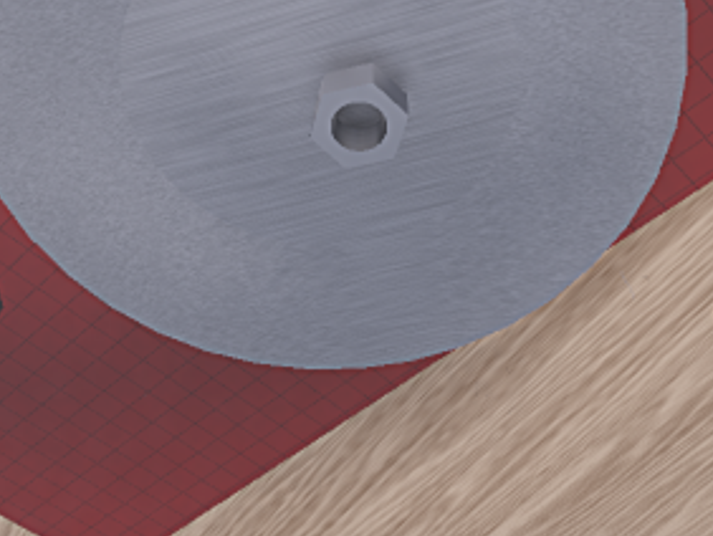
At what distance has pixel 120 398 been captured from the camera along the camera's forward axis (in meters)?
0.412

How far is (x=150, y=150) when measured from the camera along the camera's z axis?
1.043 feet

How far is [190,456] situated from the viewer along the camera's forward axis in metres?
0.439

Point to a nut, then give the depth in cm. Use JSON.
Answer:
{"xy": [367, 137], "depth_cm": 30.4}

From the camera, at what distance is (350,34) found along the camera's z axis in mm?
286

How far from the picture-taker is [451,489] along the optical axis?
0.452 m
